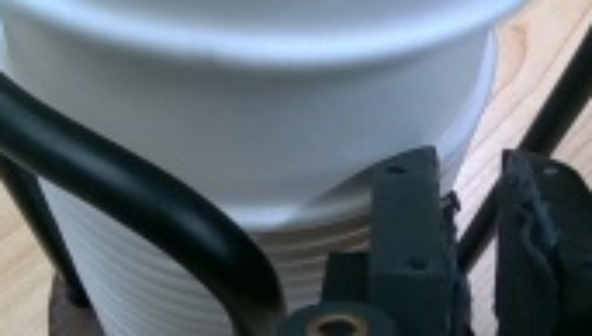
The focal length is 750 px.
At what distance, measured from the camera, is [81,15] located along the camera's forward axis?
0.238 ft

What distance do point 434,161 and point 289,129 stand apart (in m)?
0.021

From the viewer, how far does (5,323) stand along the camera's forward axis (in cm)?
19.9

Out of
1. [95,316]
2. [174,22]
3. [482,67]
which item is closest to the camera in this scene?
[174,22]

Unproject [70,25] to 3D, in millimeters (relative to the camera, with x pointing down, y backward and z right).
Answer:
(-13, -73, -20)

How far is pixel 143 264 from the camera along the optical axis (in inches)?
4.18

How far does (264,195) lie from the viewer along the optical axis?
9.1cm

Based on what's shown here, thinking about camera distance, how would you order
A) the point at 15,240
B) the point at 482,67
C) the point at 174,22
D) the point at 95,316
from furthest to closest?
the point at 15,240, the point at 95,316, the point at 482,67, the point at 174,22

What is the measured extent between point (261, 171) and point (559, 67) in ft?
0.670

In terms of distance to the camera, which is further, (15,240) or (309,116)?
(15,240)

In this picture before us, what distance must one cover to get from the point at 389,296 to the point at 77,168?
0.033 m

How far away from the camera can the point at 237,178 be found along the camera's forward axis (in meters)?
0.088

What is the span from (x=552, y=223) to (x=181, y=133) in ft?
0.137

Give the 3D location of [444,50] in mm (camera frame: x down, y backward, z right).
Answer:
(-13, -80, 16)

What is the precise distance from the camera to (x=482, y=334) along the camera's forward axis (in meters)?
0.204

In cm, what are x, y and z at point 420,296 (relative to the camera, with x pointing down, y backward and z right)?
(1.3, -7.3, 1.3)

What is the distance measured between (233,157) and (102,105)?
15 mm

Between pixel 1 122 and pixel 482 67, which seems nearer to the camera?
pixel 1 122

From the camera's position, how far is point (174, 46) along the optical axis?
72 mm

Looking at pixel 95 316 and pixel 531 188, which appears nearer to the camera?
pixel 531 188

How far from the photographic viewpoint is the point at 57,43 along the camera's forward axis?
0.079 meters

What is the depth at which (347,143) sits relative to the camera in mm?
87

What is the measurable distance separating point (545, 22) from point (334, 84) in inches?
8.68
